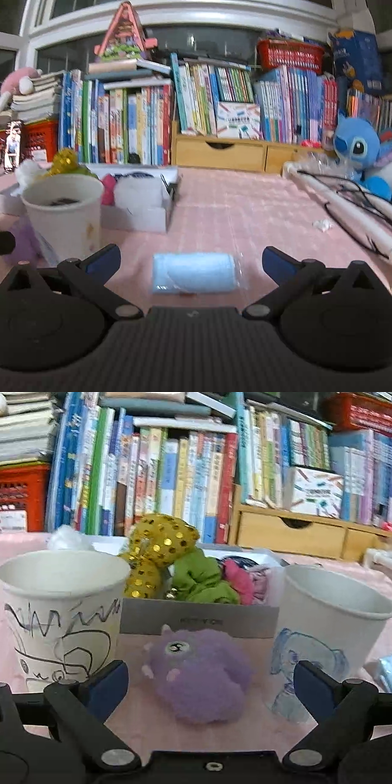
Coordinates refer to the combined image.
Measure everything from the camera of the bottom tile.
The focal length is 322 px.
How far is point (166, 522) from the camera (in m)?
0.308
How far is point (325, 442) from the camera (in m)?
0.647
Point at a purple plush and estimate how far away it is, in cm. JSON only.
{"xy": [200, 681], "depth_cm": 18.0}
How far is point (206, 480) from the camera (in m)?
0.615
